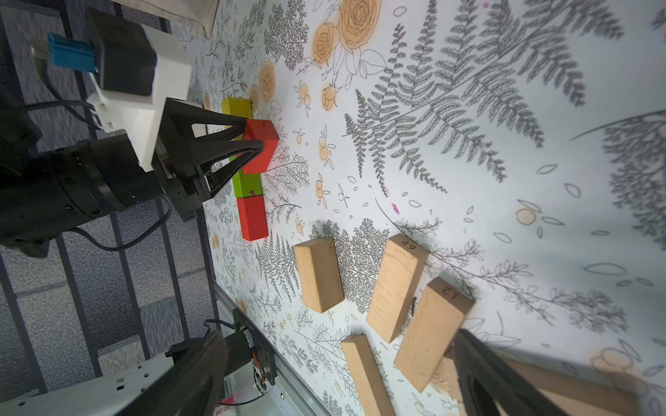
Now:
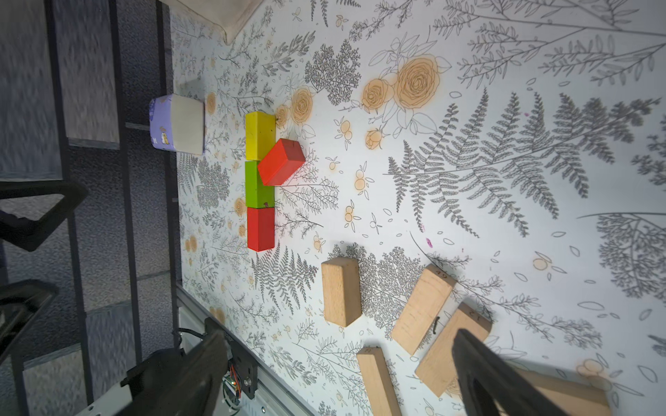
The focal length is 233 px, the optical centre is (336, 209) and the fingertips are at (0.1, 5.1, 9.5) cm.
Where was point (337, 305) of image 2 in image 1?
[311, 290]
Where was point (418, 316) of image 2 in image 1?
[388, 297]
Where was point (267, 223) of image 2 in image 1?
[256, 211]
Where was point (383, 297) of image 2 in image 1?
[360, 278]
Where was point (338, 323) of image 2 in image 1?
[315, 308]
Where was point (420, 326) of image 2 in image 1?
[392, 309]
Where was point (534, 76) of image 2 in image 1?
out of view
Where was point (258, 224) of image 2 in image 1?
[247, 213]
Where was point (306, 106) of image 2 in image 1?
[270, 80]
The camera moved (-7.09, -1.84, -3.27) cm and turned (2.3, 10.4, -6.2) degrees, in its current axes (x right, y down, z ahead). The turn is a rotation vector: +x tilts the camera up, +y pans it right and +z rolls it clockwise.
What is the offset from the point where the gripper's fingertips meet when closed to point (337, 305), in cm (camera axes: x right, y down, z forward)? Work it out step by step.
Match in image 1: (311, 290)
Lens distortion: small
Without the rotation = (311, 290) rotated by (-2.3, -10.4, 6.2) degrees = (256, 298)
Parallax in x = 256 − 337 = -81 px
Pixels from centre = 256 − 336 = -80 px
Depth = (focal length × move right − pixels from centre × move ahead) ÷ parallax = (233 × (-7.09) − (-80) × (-3.27)) ÷ (-81) = (-1651.97 − 261.6) ÷ (-81) = -1913.57 ÷ (-81) = 23.6 cm
Right of the camera ≈ 0.2 cm
Down from the camera ≈ 9.1 cm
From the fingertips = (right, down, depth) − fingertips = (0.2, 9.1, 23.6) − (0.1, 5.1, 9.5) = (0.1, 4.0, 14.1) cm
Would closing now pinch that exact spot? no
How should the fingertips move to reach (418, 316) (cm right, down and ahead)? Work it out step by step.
Match in image 1: (388, 297)
Lens distortion: small
Without the rotation = (388, 297) rotated by (-2.3, -10.4, 6.2) degrees = (335, 309)
Parallax in x = 335 − 418 = -83 px
Pixels from centre = 335 − 336 = -1 px
Depth = (focal length × move right − pixels from centre × move ahead) ÷ parallax = (233 × (-7.09) − (-1) × (-3.27)) ÷ (-83) = (-1651.97 − 3.27) ÷ (-83) = -1655.24 ÷ (-83) = 19.9 cm
Right of the camera ≈ 7.0 cm
Down from the camera ≈ 8.5 cm
From the fingertips = (right, down, depth) − fingertips = (7.0, 8.5, 19.9) − (0.1, 5.1, 9.5) = (6.9, 3.4, 10.4) cm
Would closing now pinch that exact spot? no
